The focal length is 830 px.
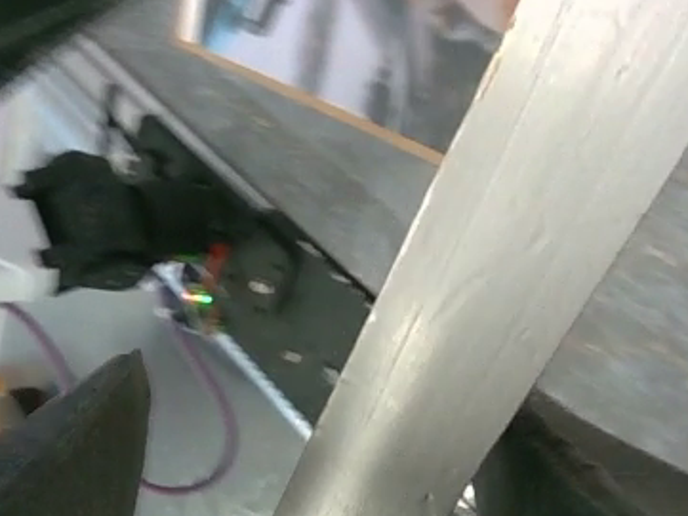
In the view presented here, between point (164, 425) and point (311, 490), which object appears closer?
point (311, 490)

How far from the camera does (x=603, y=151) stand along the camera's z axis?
94mm

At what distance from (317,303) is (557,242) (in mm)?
469

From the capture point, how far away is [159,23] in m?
0.64

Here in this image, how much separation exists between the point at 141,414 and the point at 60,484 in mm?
42

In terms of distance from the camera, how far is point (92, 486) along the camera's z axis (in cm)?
10.4

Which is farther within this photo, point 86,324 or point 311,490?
point 86,324

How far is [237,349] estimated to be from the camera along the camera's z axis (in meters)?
0.63

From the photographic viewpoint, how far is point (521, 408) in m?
0.11

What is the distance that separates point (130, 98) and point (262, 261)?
19.9 cm

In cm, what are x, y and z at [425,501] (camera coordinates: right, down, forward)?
(1.1, 3.3, 11.0)

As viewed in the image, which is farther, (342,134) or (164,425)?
(164,425)

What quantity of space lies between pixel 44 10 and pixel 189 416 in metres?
0.56

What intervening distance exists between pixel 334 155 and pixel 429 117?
0.08m

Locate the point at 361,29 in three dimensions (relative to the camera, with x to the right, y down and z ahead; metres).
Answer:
(0.010, -0.137, 0.498)

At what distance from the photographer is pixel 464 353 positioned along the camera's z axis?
10.4 cm

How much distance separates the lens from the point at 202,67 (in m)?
0.61

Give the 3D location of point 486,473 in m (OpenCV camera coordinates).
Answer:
(0.022, 0.033, 0.125)

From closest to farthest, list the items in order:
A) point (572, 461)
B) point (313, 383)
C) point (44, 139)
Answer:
point (572, 461) → point (313, 383) → point (44, 139)

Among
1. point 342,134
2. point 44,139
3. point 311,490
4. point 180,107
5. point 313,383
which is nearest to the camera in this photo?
point 311,490

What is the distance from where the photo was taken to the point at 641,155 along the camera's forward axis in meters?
0.09

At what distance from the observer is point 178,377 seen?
27.22 inches

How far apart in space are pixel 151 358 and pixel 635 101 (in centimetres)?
66.4
